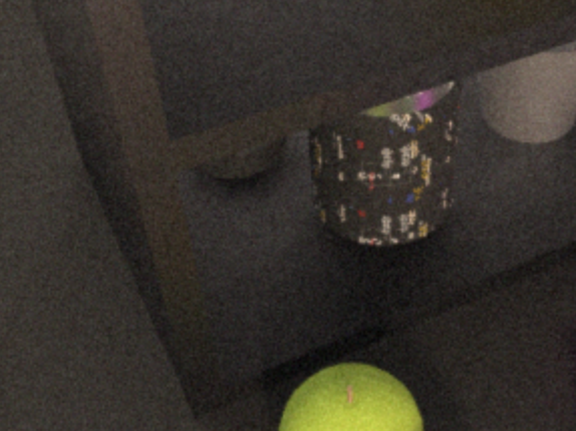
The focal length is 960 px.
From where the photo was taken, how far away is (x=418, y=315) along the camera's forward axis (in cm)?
53.6

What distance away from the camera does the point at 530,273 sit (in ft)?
1.83

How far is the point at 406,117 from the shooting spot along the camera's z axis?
48.8cm

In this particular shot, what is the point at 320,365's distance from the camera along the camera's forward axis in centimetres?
52.8

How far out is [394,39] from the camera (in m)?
0.41

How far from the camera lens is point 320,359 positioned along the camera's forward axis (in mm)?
524

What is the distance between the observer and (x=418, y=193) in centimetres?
52.7

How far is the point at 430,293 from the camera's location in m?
0.53

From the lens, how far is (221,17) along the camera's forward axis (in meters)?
0.43
